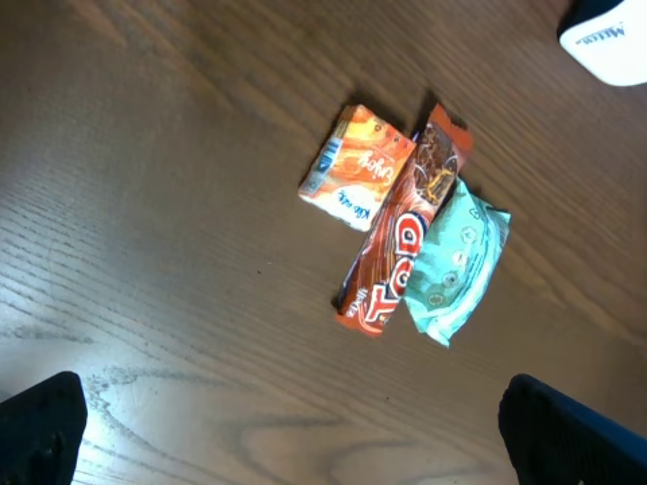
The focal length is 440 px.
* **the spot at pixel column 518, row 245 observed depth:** 0.41m.
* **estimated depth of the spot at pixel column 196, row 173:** 0.29m.
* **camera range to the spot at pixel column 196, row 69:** 0.27m.
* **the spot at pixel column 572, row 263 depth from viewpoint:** 0.44m.
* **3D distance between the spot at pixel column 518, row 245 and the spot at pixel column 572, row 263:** 0.07m.
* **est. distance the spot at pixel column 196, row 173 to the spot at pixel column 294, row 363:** 0.17m.
